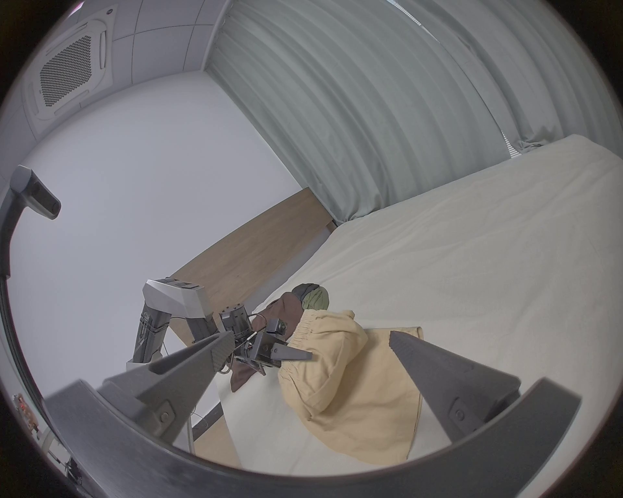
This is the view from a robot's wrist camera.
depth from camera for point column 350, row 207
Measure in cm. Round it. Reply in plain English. Estimated at 141 centimetres.
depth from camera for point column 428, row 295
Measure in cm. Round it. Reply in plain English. Estimated at 35 centimetres.
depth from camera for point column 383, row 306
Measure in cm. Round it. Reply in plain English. Estimated at 42 centimetres.
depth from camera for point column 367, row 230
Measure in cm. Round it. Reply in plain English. Estimated at 102 centimetres.
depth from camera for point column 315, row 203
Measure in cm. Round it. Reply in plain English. Estimated at 152 centimetres.
